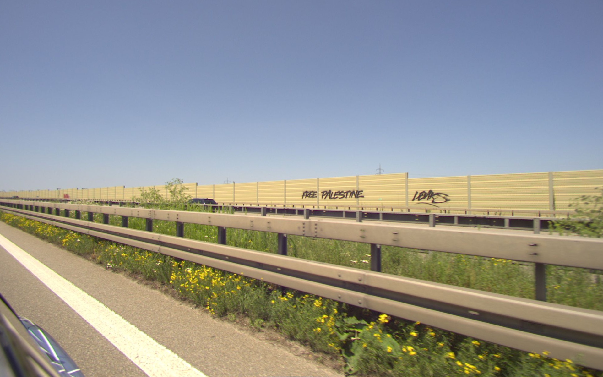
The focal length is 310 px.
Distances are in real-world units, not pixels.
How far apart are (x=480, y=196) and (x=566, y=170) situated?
5.31 m

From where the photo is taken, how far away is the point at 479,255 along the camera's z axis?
2.41 meters

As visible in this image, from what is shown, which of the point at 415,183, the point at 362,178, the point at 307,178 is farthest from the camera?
the point at 307,178

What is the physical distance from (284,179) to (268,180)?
2632 millimetres

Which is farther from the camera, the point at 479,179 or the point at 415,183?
the point at 415,183

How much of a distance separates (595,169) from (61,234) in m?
27.9

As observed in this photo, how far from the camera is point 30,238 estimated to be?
10.5m

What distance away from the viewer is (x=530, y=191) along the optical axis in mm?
21961

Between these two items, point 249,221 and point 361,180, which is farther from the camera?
point 361,180

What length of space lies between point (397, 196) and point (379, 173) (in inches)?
106

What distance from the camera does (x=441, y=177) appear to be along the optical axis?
2590 centimetres

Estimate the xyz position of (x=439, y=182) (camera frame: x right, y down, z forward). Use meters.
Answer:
(11.82, -0.39, 25.99)

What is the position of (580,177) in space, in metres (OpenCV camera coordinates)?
(18.35, -0.66, 20.24)

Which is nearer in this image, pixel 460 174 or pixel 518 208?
pixel 518 208

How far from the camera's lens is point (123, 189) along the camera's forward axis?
70582 mm

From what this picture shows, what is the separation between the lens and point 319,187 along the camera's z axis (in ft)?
112

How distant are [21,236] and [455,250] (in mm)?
13971

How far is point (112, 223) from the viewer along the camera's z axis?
9.09m

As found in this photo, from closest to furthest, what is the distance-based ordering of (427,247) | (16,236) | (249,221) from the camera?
(427,247)
(249,221)
(16,236)

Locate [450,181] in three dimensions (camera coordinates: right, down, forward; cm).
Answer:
(1248, -48, 2544)

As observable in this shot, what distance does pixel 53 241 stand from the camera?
9.44 m

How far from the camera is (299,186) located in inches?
1427

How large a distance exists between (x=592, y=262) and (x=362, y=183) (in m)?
29.2
